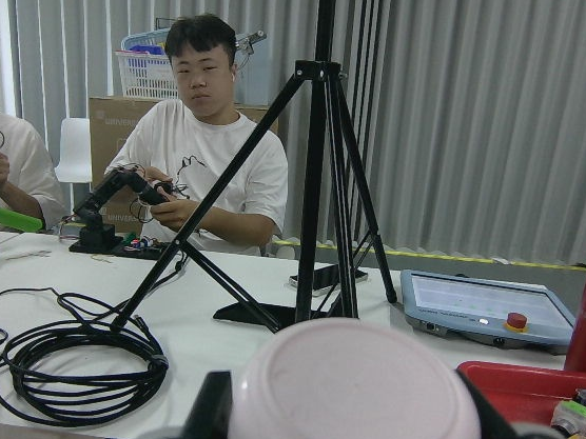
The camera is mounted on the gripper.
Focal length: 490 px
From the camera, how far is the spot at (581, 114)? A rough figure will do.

311 cm

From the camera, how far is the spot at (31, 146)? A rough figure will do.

150 cm

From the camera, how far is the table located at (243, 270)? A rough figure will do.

103 cm

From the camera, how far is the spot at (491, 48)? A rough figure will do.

308 cm

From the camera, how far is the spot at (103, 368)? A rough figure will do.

67 cm

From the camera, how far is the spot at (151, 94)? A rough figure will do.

255 cm

